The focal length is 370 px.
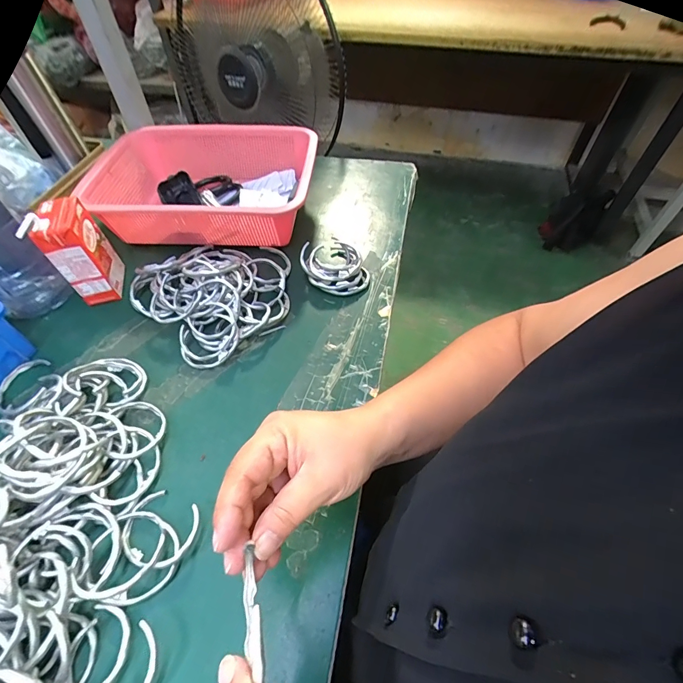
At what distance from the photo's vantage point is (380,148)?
1.963 metres

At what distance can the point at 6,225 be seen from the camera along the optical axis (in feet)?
1.369

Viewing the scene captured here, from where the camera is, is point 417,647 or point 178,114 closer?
point 417,647

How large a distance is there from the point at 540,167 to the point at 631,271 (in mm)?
2156

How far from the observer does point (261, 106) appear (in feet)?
2.253

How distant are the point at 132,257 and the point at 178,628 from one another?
17.61 inches

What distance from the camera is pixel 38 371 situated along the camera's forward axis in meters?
0.405

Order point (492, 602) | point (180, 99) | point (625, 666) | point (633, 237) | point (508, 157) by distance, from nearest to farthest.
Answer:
point (625, 666) → point (492, 602) → point (180, 99) → point (633, 237) → point (508, 157)

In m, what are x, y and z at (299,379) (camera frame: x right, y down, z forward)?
(-0.044, 0.041, 0.395)

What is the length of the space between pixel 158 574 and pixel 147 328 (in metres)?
0.265

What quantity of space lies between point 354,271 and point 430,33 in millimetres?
943

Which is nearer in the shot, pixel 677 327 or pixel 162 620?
pixel 677 327

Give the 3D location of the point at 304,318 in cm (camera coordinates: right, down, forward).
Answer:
(-4.5, -2.8, 44.7)

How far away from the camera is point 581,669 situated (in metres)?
0.126

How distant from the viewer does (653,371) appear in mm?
164

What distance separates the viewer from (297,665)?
0.255 meters

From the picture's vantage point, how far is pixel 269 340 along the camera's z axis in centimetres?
42.7

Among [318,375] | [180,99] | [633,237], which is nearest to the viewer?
[318,375]

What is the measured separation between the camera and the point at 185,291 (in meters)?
0.442

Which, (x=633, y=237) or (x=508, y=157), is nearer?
(x=633, y=237)

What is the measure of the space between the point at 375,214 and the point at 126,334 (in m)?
0.369

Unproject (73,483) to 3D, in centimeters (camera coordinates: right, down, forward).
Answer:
(-21.1, 11.2, 29.3)

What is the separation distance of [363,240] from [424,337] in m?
0.841
